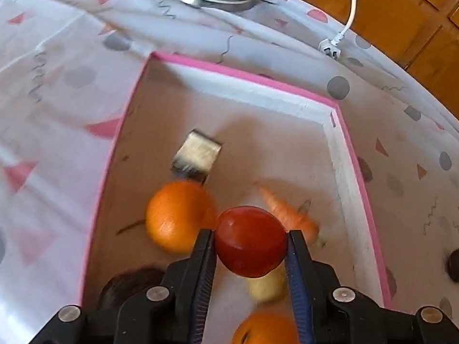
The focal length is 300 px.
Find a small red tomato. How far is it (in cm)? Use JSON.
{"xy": [249, 238], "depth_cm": 10.4}
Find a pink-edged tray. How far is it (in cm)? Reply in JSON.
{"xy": [284, 136], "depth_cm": 26.1}
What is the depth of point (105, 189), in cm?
14.9
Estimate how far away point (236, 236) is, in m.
0.105
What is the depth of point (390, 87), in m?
0.429
